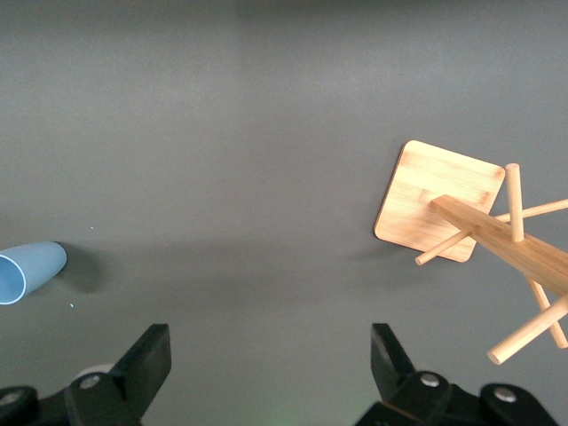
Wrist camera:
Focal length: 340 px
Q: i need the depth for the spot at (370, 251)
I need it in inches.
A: about 22.3 in
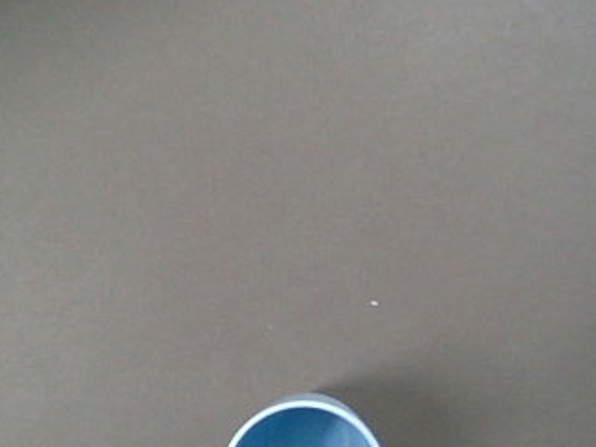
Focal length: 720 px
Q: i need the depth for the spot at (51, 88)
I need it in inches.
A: about 18.0 in
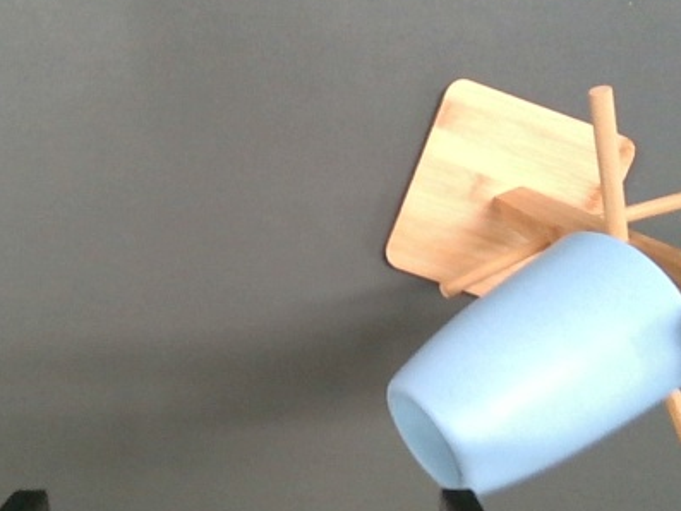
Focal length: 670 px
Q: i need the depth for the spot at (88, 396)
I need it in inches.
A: about 23.5 in
